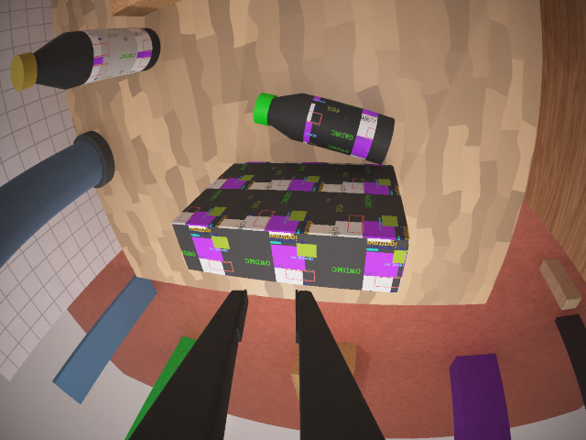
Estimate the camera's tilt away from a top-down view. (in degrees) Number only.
35
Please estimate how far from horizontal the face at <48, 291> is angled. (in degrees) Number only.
90
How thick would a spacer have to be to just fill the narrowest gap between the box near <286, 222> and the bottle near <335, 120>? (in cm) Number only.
0.9
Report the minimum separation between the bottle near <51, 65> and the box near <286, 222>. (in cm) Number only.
15.4
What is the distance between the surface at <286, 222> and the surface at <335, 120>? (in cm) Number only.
9.6
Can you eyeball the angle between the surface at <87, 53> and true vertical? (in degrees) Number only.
0
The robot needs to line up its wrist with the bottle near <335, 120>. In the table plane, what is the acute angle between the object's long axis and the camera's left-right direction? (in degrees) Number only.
11
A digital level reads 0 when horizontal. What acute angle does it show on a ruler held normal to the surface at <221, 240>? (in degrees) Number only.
90
